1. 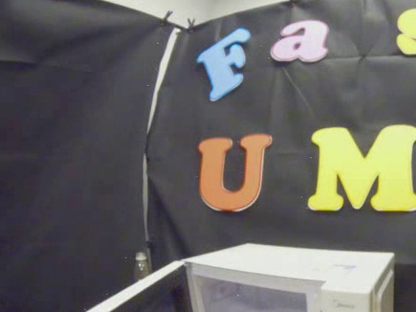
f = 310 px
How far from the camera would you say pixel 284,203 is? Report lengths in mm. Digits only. 988
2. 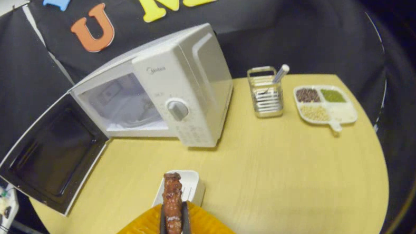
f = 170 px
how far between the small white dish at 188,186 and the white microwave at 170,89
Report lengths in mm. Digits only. 193
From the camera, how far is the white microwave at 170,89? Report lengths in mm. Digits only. 276
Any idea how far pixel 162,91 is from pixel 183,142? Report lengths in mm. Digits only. 139
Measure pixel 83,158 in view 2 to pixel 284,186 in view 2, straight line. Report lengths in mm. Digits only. 531
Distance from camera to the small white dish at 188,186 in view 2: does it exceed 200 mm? Yes
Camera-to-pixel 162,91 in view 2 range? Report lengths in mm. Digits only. 282
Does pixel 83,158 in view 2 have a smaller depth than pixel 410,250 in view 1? Yes
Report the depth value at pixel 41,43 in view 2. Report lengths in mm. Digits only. 574
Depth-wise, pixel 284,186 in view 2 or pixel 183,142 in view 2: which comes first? pixel 284,186 in view 2
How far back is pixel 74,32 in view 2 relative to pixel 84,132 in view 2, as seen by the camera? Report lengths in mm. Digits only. 163
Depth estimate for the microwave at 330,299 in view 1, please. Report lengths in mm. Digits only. 400
